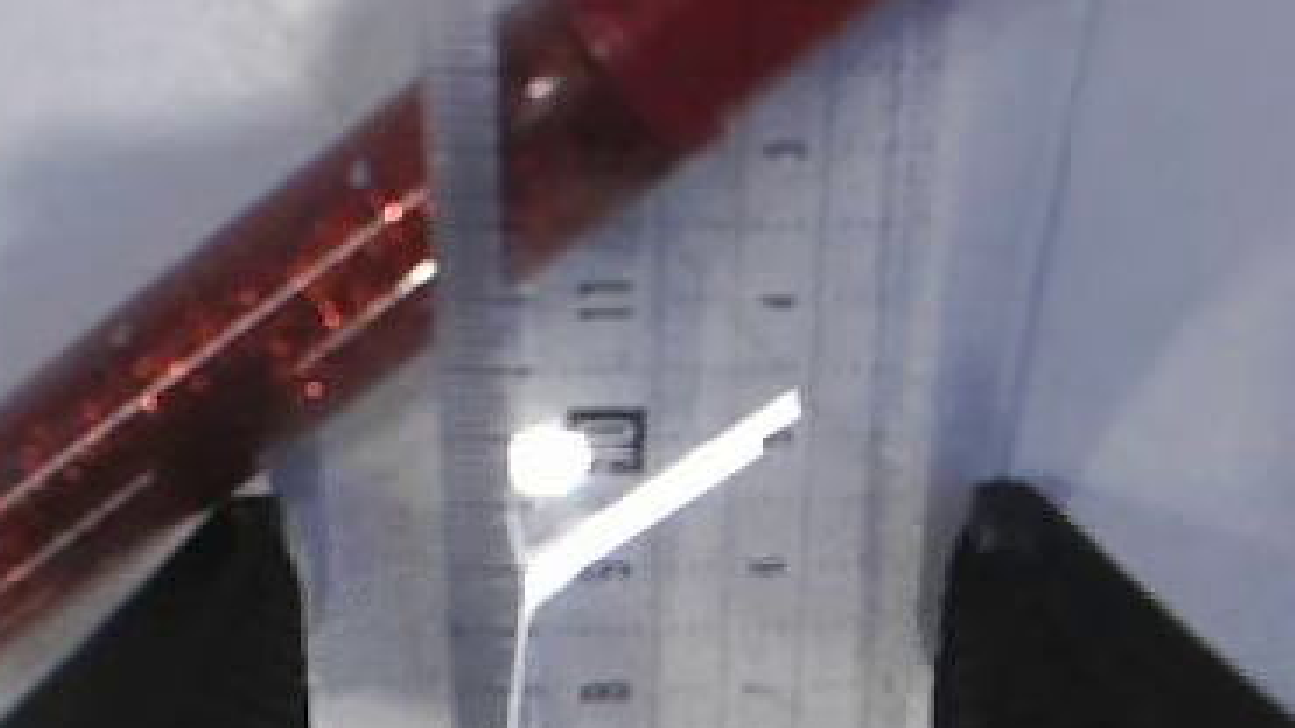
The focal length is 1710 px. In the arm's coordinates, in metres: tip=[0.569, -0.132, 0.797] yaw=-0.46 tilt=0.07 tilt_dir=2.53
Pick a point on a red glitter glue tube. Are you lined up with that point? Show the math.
Red glitter glue tube: at (138, 460)
Spot straight below the gripper: (612, 537)
Gap right in the picture ≈ -0.031 m
Gap up in the picture ≈ 0.009 m
Picture right, in the arm's axes = (cos(yaw), sin(yaw)) = (cos(-0.46), sin(-0.46)) = (0.896, -0.444)
Picture up, in the arm's axes = (-sin(yaw), cos(yaw)) = (0.444, 0.896)
Move = gap right × picture right + gap up × picture up = -0.031 × (0.896, -0.444) + 0.009 × (0.444, 0.896) = (-0.024, 0.022) m
Goal = tip + move = (0.569, -0.132) + (-0.024, 0.022) = (0.545, -0.110) m
Distance to move = √((-0.024)² + 0.022²) = 0.033 m
Lined up (within 0.02 m)? 0.033 ≥ 0.02, so no
